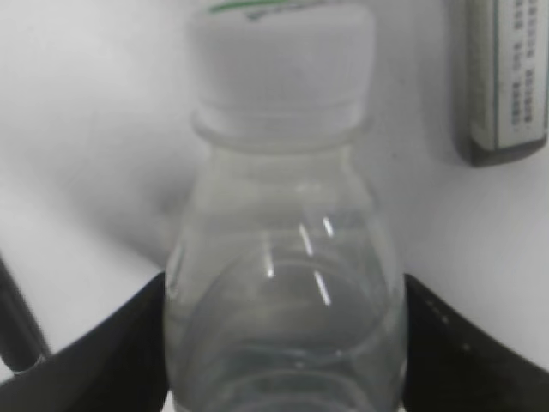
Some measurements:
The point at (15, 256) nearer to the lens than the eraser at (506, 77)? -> No.
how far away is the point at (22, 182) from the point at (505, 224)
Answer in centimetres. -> 14.2 centimetres.
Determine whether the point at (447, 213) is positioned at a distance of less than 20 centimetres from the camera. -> Yes.
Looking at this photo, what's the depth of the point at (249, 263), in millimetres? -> 127 millimetres.
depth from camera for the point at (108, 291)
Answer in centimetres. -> 13.8 centimetres.
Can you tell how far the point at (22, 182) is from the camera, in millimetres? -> 117 millimetres.
